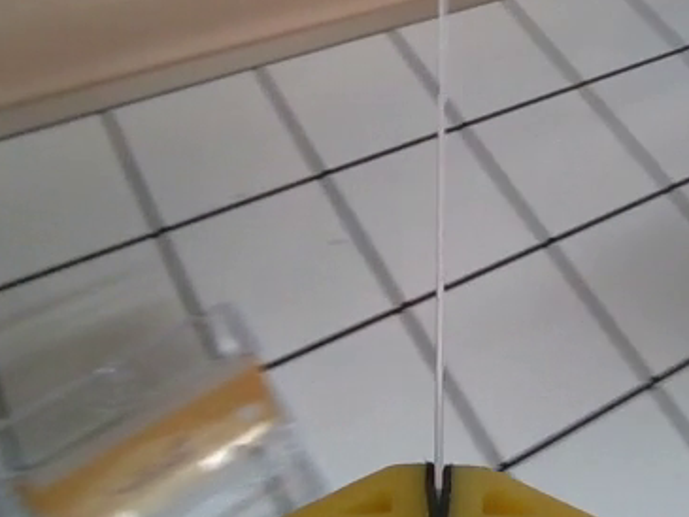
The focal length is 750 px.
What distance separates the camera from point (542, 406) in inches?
15.00

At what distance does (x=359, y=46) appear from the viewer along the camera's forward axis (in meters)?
0.515

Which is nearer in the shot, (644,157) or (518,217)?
(518,217)

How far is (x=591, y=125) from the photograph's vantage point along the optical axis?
0.487 meters

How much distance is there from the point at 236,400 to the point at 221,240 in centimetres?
15.3

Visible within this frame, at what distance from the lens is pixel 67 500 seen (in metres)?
0.268

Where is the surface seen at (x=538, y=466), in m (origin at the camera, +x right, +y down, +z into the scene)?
(0.096, 0.103, 0.364)

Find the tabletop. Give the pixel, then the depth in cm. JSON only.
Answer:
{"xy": [621, 344], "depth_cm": 40.1}

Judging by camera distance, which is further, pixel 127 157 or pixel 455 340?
pixel 127 157

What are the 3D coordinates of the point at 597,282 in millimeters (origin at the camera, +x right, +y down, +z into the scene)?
(147, 14, 422)

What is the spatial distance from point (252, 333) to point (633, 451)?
205 mm

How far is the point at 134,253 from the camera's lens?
41.9cm

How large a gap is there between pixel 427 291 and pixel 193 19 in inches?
9.37

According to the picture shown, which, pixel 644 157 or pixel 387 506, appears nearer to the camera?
pixel 387 506

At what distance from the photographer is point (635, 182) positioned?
46.3 cm

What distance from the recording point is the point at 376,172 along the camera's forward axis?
1.500 feet

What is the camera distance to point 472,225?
440 millimetres

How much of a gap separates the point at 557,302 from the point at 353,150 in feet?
0.512

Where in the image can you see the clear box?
(150, 438)
